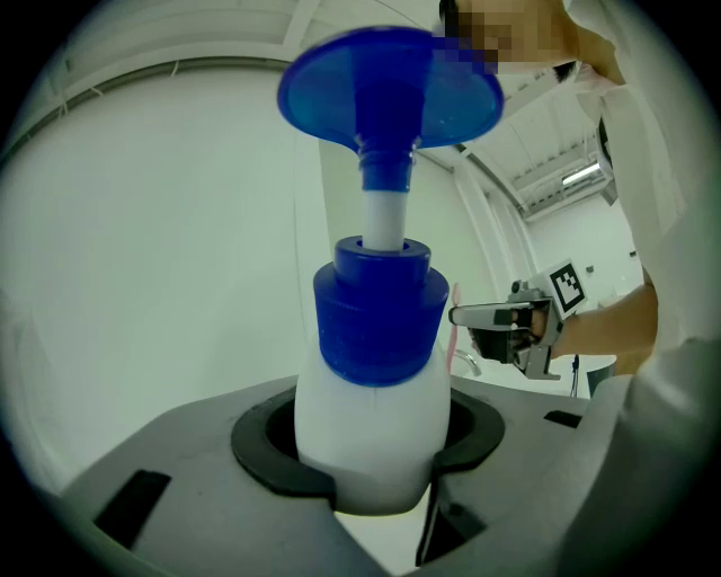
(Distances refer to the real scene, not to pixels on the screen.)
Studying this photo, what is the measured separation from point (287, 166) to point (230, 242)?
1.058 feet

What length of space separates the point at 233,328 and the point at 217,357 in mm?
74

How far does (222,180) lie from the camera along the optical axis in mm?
352

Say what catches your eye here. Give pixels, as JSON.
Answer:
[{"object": "white pump bottle", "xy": [366, 434]}]

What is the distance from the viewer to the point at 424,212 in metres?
1.036

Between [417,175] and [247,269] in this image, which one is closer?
[247,269]

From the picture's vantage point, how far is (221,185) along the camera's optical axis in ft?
1.144

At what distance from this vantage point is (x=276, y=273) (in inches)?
15.11

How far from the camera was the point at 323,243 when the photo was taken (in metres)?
0.461

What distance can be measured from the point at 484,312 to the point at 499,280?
5.215 ft

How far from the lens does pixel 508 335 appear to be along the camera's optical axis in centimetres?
19.1

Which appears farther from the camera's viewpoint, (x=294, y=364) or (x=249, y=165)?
(x=249, y=165)

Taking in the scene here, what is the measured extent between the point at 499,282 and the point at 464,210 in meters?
0.769

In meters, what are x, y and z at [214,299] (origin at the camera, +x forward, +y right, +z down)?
(0.304, -0.329, 0.026)

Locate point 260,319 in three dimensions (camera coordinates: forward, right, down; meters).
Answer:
(0.345, -0.232, 0.072)

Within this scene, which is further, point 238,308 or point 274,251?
point 274,251

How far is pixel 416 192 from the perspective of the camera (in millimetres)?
1063

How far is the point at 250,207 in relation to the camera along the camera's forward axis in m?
0.381
